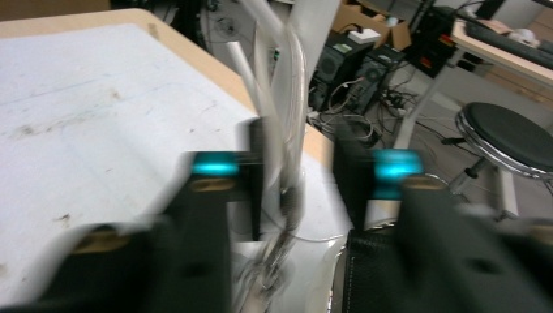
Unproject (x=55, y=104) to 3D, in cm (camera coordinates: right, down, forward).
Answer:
(-25.2, -5.9, 32.2)

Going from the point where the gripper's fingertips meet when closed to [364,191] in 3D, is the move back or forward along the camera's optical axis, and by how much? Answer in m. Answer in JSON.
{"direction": "back", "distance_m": 0.026}

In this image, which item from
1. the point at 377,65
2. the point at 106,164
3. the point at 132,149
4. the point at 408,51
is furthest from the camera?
the point at 408,51

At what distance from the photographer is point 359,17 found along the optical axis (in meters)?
2.178

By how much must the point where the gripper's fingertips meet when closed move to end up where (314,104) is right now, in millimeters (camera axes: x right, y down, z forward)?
(214, -300, 1515)

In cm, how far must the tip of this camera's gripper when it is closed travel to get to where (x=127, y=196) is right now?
21.5

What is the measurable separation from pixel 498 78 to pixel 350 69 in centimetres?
81.5

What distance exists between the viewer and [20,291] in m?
0.196

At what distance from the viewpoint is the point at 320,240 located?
269 mm

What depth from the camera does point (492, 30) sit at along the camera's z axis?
1180 mm

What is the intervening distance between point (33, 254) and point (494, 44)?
4.713 feet

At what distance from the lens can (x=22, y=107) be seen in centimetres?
30.7

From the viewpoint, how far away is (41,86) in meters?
0.336

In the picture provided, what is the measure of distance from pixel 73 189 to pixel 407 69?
2.585 meters

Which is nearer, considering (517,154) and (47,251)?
(47,251)

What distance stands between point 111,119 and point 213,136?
0.117 meters

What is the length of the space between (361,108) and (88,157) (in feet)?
5.197

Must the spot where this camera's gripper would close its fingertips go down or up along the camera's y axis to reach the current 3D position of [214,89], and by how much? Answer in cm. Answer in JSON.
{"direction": "up", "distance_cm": 10.5}

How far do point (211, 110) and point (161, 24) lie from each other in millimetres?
278

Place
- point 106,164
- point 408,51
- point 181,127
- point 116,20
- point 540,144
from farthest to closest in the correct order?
1. point 408,51
2. point 540,144
3. point 116,20
4. point 181,127
5. point 106,164

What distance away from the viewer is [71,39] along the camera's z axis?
416mm

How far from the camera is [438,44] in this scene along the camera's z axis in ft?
7.600

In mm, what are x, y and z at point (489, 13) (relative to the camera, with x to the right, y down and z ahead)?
(963, -642, 1268)

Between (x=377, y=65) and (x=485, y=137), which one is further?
(x=377, y=65)

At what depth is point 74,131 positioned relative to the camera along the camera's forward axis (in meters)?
0.302

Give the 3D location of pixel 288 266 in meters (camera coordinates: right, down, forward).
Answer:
(0.011, 0.094, 0.240)

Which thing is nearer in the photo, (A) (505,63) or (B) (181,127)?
(B) (181,127)
